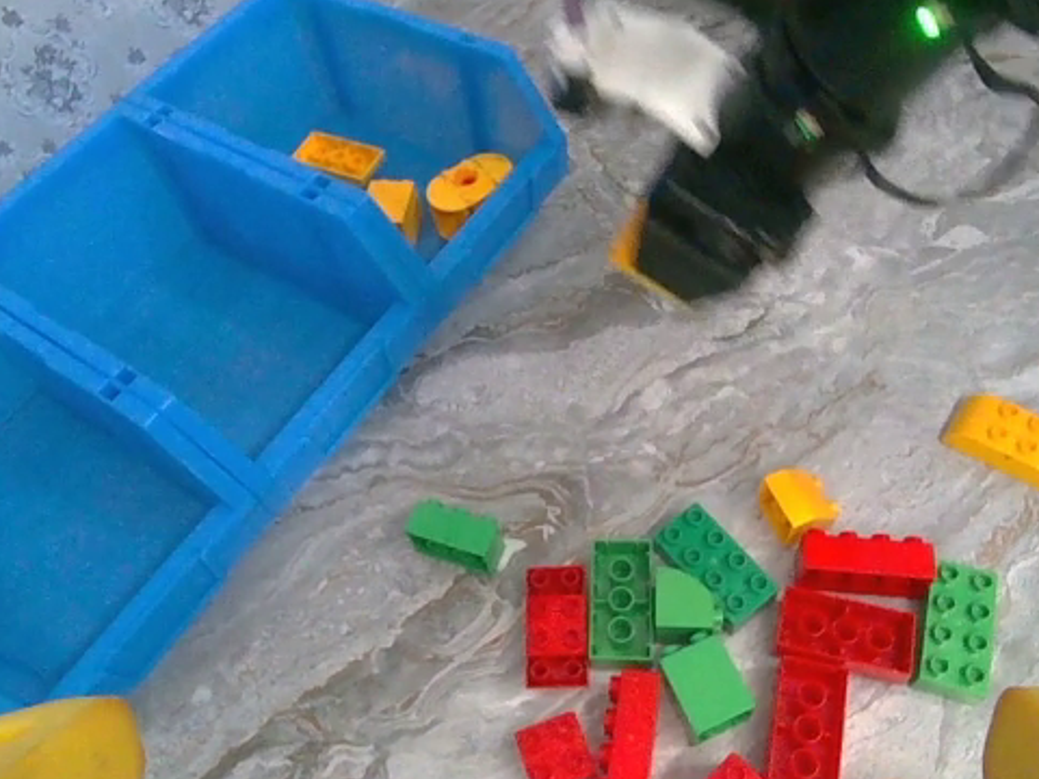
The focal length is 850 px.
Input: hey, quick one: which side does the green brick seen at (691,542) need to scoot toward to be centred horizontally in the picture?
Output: left
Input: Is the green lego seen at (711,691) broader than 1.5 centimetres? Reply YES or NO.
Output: YES
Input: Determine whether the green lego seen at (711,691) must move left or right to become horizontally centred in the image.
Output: left
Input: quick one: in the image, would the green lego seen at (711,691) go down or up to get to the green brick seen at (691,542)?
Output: up
